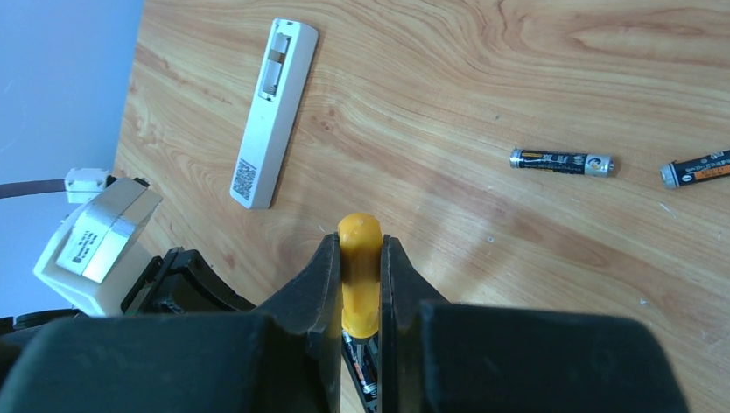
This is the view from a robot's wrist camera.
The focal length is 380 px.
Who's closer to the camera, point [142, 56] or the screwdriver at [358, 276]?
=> The screwdriver at [358, 276].
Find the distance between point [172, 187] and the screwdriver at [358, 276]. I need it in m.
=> 0.378 meters.
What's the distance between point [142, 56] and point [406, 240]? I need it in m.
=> 0.481 meters.
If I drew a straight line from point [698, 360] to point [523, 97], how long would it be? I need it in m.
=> 0.133 meters.
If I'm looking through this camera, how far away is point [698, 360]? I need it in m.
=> 0.148 meters.
